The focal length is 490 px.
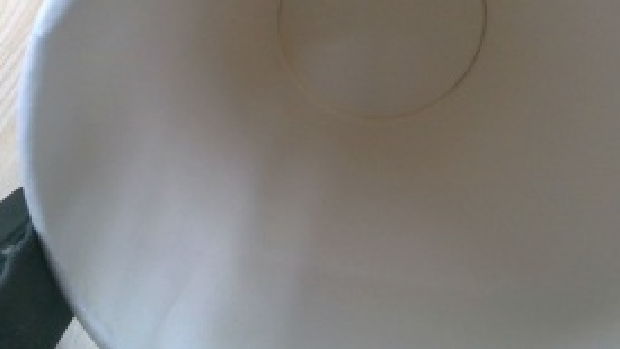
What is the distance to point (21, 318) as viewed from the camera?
0.066 metres

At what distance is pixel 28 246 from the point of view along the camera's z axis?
0.067 meters

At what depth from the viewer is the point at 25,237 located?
6.8 centimetres

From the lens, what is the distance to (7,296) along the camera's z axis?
0.063 meters

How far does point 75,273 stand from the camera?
73mm

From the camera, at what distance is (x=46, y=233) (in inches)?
2.74

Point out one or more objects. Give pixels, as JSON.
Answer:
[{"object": "cup", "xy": [379, 169]}]

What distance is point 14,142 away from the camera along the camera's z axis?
23.7 centimetres

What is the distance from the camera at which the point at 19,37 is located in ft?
0.877
